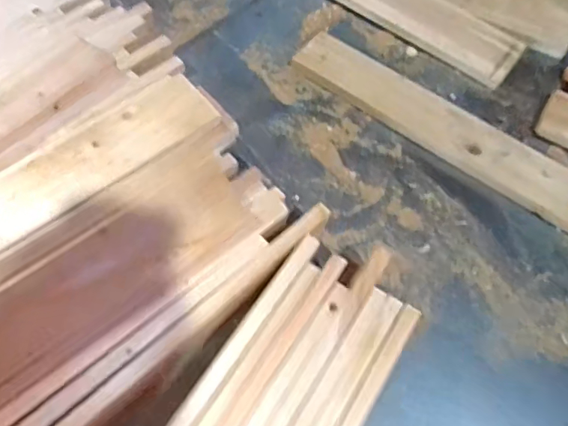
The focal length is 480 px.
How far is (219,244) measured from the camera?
0.541 meters

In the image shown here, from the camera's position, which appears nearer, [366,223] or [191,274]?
[191,274]

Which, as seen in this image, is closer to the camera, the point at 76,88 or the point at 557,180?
the point at 76,88

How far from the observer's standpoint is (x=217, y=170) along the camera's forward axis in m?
0.556

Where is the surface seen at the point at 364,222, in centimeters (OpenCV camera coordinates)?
(10.7, 1.7, 69.3)

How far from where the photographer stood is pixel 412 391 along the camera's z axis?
0.582 meters

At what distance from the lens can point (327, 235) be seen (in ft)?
2.180

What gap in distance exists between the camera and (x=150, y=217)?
0.499 m

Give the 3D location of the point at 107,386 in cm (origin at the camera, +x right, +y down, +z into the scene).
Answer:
(-18.2, 17.9, 45.4)

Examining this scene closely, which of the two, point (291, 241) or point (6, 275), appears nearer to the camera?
point (6, 275)

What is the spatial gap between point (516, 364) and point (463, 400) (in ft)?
0.271

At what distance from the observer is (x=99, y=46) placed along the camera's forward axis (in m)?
0.665

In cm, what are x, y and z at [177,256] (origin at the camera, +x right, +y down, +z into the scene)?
(-11.9, 4.9, 51.3)

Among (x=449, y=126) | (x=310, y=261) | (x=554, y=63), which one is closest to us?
(x=310, y=261)

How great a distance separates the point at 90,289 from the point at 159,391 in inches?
6.10

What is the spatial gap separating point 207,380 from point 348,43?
2.003 ft

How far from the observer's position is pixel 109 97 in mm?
628

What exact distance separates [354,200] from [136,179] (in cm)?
32.1

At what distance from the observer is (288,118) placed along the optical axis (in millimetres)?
762

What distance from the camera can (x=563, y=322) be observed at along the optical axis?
0.653m

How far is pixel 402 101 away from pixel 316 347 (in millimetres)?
452

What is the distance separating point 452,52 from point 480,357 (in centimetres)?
49.4

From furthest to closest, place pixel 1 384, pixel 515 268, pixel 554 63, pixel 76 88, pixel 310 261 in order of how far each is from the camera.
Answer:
pixel 554 63 > pixel 515 268 > pixel 76 88 > pixel 310 261 > pixel 1 384
